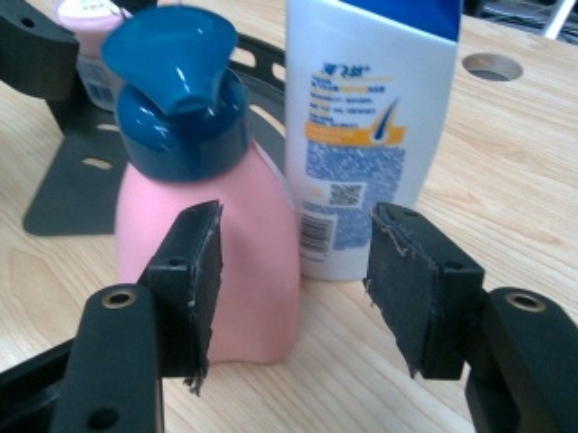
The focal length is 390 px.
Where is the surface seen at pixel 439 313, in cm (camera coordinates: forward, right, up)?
(7.5, 2.8, -1.8)

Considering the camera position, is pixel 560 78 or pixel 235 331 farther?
pixel 560 78

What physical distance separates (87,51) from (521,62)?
0.366m

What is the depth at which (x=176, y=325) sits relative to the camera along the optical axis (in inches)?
2.80

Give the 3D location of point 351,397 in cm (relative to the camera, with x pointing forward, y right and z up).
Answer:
(17.7, 2.7, -8.1)

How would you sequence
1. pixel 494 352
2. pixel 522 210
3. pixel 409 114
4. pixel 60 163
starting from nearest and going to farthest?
pixel 494 352 < pixel 409 114 < pixel 522 210 < pixel 60 163

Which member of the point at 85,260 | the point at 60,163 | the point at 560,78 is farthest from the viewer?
the point at 560,78

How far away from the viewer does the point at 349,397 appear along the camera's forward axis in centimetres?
17.7

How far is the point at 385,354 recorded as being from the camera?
7.51 inches

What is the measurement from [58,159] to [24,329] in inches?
5.32

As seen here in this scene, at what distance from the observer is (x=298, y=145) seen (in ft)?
0.495

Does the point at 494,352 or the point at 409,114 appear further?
the point at 409,114

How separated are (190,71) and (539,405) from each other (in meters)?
0.068

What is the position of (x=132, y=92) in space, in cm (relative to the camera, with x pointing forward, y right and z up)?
(8.0, -3.3, 2.6)

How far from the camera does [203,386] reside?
17.7 centimetres

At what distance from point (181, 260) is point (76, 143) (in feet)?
0.874

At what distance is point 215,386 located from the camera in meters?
0.178

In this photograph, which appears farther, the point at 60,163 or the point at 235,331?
the point at 60,163

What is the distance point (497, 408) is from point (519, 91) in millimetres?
341

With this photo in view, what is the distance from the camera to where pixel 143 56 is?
6.7cm

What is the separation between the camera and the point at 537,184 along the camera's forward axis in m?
0.267

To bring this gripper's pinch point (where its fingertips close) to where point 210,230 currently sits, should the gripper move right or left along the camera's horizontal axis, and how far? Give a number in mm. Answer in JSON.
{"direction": "left", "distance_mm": 17}

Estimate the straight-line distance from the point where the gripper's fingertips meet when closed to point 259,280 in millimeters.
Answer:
26

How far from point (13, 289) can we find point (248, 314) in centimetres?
14.9

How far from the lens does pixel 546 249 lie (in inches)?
9.16

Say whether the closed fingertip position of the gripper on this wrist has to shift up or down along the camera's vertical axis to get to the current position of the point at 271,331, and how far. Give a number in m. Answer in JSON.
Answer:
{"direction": "down", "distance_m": 0.042}

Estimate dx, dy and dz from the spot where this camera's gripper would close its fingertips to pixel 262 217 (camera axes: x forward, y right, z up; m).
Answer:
(0.000, -0.007, 0.006)
